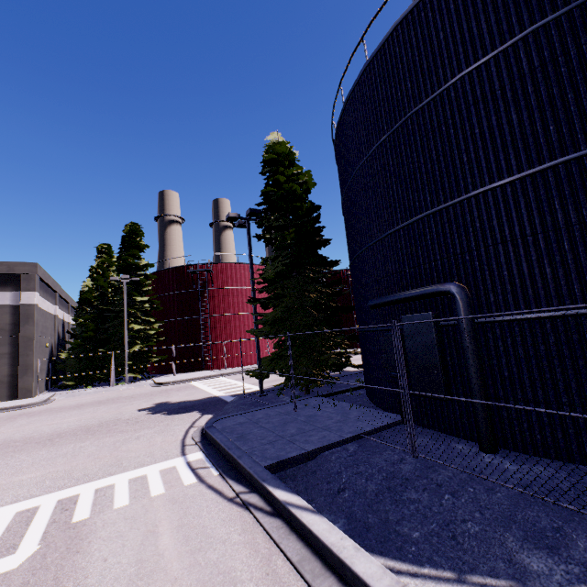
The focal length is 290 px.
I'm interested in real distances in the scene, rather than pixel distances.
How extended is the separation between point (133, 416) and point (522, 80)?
1844 cm

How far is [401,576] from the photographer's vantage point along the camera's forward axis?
4.00 metres

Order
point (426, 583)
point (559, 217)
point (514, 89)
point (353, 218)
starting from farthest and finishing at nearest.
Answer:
point (353, 218)
point (514, 89)
point (559, 217)
point (426, 583)

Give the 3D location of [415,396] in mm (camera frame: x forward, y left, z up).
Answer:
(8844, -3690, -3109)

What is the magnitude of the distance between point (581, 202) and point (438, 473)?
20.1 ft

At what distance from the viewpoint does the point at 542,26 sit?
633cm

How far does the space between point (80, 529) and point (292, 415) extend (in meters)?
6.53

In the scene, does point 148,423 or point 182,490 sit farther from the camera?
point 148,423

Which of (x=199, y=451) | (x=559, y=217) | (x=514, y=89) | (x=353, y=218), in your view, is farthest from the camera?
(x=353, y=218)

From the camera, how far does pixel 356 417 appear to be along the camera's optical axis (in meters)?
9.71

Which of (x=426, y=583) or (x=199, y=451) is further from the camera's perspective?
(x=199, y=451)

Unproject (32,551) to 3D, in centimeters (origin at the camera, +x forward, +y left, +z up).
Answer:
(497, 442, -437)

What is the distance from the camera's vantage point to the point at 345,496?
5.84 m

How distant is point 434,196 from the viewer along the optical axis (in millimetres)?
8094

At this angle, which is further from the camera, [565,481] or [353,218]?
[353,218]

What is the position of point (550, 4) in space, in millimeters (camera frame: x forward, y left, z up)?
(6262, -5489, 6174)

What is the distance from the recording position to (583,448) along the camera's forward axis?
5723mm

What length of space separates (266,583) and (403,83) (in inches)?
471

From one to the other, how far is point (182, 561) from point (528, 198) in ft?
30.7

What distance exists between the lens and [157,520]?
18.1ft

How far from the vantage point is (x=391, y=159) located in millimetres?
9445

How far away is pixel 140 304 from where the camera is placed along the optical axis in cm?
3062

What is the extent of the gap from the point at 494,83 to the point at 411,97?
229 cm
